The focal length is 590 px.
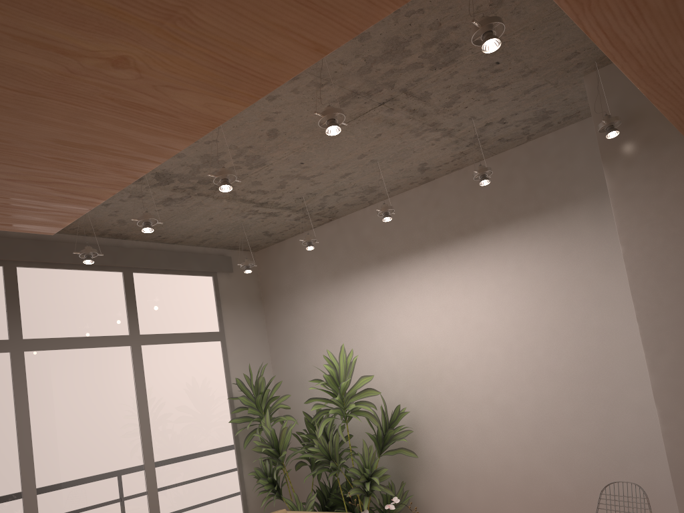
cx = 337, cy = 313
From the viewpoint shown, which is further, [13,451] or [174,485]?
[174,485]

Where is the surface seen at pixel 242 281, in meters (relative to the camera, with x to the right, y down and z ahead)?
(-1.05, -0.36, 6.52)

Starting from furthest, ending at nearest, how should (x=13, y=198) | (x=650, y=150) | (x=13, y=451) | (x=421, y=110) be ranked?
1. (x=13, y=451)
2. (x=421, y=110)
3. (x=650, y=150)
4. (x=13, y=198)

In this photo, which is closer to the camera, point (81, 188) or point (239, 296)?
point (81, 188)

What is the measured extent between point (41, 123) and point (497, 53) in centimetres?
246

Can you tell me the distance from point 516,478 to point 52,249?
14.0ft

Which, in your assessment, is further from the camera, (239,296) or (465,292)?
(239,296)

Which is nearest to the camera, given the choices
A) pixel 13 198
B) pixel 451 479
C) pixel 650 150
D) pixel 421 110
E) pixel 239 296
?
pixel 13 198

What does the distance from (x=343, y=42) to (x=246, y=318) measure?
16.6 ft

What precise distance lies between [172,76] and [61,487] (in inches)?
161

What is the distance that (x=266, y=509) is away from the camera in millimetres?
6138

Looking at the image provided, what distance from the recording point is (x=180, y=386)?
223 inches

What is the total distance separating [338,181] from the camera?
4852 mm

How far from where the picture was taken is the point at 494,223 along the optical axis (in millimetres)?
4821

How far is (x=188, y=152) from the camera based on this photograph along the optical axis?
3869 millimetres

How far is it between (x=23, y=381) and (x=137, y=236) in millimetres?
1643

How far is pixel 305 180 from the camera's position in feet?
15.4

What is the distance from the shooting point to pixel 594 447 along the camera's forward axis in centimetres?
432

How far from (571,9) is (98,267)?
177 inches

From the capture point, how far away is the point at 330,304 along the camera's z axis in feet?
19.7

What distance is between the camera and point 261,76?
5.39 feet

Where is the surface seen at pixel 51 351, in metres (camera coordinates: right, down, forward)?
(-2.34, 0.31, 4.82)

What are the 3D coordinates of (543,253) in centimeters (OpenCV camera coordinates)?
(159, -47, 456)
